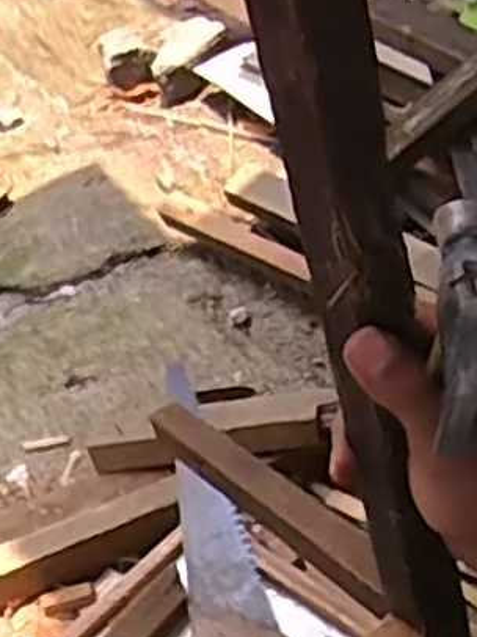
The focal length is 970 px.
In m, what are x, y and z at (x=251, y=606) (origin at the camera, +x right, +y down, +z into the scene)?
(0.009, 0.210, 0.697)

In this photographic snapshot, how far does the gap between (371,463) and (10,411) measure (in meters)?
0.944

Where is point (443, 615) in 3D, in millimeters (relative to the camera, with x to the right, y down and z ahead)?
(93, 135, 428)

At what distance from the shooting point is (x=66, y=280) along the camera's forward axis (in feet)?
4.856

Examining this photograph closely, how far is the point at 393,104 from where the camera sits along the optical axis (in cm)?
142.8

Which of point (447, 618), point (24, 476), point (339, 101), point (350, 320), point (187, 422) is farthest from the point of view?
point (24, 476)

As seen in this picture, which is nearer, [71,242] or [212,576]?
[212,576]

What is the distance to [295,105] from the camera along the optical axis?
314 millimetres

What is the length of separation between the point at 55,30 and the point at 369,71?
176.9 cm

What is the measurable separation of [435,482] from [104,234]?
1199 mm

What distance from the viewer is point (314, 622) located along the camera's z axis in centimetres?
70.6

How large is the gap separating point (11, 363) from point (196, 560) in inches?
25.96

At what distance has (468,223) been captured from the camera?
1.208ft

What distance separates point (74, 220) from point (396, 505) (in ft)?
3.991

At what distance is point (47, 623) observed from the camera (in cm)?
102.1

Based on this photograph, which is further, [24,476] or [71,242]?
[71,242]

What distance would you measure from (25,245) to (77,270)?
10.2 cm

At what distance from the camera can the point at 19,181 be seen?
163.9 centimetres

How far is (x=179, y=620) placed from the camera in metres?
0.711

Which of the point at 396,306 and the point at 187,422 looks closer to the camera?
the point at 396,306

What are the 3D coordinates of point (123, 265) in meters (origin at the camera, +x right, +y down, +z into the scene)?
(-0.171, -0.076, 1.489)

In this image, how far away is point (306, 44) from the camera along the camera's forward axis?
0.983ft

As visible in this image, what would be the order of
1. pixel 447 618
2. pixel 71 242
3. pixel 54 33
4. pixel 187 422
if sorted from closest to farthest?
pixel 447 618, pixel 187 422, pixel 71 242, pixel 54 33
